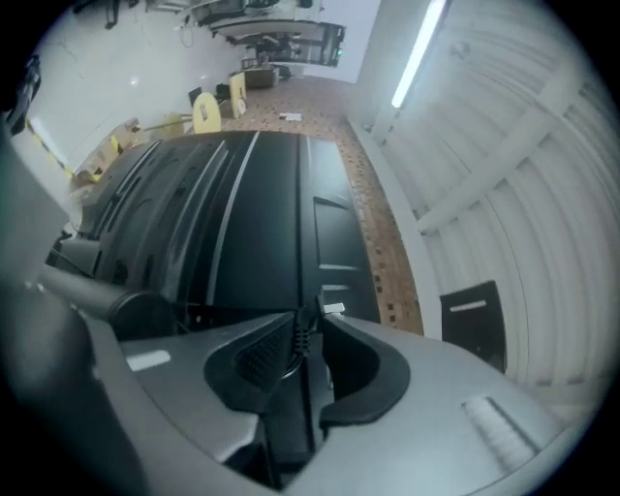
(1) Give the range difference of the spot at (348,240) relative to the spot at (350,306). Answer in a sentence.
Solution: Along the optical axis, the spot at (348,240) is offset behind the spot at (350,306) by 54 mm.
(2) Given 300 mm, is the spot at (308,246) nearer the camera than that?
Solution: Yep.
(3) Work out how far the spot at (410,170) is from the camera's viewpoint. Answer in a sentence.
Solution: Seen from the camera, the spot at (410,170) lies at a depth of 1282 mm.
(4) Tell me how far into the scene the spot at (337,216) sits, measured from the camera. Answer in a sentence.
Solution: Seen from the camera, the spot at (337,216) lies at a depth of 253 mm.
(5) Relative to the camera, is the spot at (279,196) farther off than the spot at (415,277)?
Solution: Nope.
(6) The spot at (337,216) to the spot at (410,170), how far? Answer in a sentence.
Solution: Taking depth into account, the spot at (337,216) and the spot at (410,170) are 1620 mm apart.
